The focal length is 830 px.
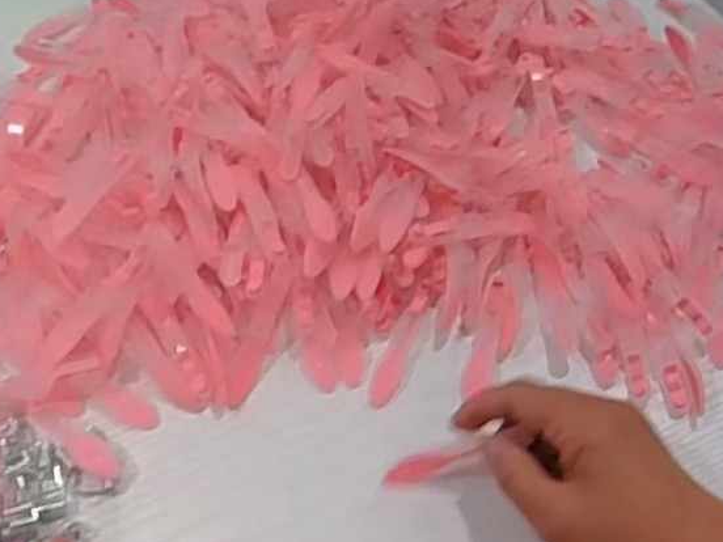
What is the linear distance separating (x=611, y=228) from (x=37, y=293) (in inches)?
12.38

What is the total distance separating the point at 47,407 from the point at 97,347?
38 mm

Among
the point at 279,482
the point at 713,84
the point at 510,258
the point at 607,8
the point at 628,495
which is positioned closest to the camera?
the point at 628,495

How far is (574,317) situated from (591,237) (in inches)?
2.06

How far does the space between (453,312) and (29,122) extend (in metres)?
0.29

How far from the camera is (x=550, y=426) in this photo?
0.35 meters

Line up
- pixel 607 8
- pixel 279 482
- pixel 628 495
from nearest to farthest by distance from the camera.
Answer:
pixel 628 495, pixel 279 482, pixel 607 8

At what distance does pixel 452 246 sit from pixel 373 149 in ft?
0.25

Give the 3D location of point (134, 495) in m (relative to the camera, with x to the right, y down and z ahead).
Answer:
(-0.109, 0.110, 0.421)

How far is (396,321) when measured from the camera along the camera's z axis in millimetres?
450

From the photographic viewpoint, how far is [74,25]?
610 mm

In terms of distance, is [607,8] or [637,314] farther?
[607,8]

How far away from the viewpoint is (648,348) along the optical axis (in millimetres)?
424

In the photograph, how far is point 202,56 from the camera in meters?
0.54

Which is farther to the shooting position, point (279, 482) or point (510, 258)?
point (510, 258)

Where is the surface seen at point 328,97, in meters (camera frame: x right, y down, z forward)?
(-0.018, -0.099, 0.481)

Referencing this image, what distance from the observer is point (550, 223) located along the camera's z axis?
0.46m

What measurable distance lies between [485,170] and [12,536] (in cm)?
30.0

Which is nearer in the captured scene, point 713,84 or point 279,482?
point 279,482

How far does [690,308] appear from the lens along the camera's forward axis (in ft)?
1.38

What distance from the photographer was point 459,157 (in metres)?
0.47

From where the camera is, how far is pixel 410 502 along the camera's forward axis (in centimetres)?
40.1

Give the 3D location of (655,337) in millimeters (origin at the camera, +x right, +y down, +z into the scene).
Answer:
(157, 35, 425)
